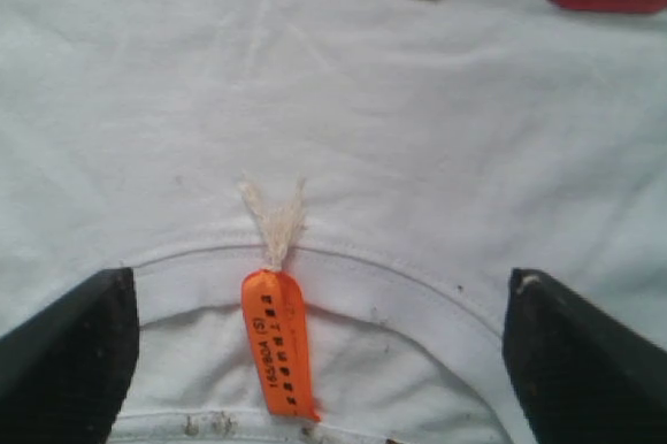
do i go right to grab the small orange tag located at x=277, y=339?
No.
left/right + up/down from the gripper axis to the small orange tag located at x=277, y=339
Shift 1.4 centimeters to the left and 3.7 centimeters down.
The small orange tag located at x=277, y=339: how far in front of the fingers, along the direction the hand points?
3.8 centimeters from the fingertips.
